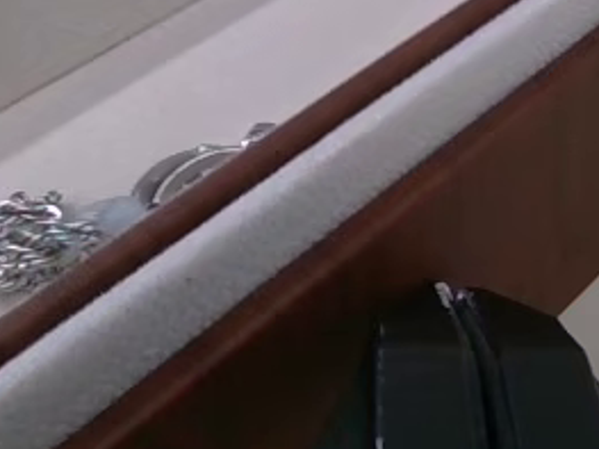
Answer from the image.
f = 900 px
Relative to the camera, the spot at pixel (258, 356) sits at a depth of 8.3 centimeters.
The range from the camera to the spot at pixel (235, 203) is 8.0 centimeters.
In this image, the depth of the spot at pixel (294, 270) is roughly 8.4 centimeters.
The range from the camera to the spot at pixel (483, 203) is 10.1 centimeters.
